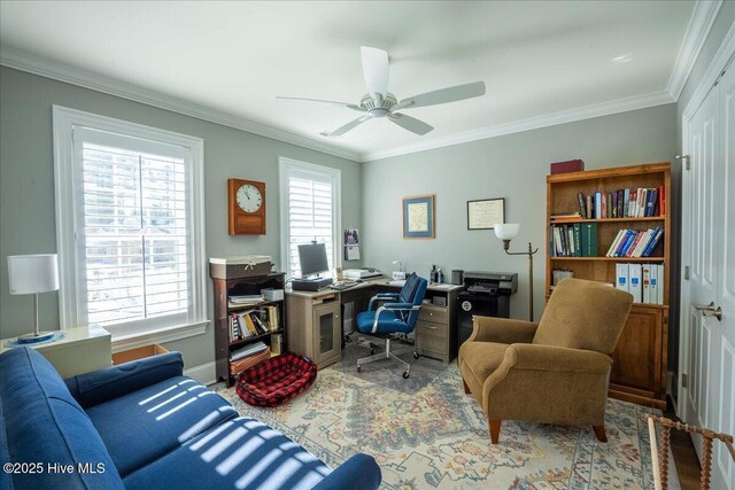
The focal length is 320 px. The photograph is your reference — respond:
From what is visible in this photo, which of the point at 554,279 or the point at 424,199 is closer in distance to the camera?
the point at 554,279

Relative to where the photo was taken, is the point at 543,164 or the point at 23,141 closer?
the point at 23,141

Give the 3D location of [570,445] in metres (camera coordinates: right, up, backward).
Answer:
(1.29, -1.28, -2.06)

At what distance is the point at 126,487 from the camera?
1.22 meters

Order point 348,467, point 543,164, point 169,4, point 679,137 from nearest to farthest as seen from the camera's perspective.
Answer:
1. point 348,467
2. point 169,4
3. point 679,137
4. point 543,164

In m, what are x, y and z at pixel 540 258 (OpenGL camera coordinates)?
(1.81, -0.14, -3.40)

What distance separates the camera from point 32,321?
7.08 ft

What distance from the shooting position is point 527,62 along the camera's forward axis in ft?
7.43

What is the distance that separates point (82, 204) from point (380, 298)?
2.65 metres

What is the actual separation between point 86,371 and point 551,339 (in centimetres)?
310

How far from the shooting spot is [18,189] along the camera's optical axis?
6.90 ft

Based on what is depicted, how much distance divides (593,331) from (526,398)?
0.64 m

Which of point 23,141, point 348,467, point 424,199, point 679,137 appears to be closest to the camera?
point 348,467

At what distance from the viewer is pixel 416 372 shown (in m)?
3.20

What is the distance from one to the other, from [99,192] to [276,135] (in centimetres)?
174

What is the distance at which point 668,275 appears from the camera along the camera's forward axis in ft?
8.23

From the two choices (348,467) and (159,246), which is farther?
(159,246)

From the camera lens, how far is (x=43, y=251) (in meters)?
2.20

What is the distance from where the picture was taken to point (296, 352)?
3.34 metres

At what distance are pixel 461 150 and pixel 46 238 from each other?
3.88m

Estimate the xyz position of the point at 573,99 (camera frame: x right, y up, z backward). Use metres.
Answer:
(1.85, 1.31, -2.91)

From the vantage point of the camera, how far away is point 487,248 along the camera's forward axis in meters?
3.74

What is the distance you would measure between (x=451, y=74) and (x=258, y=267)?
2.35m
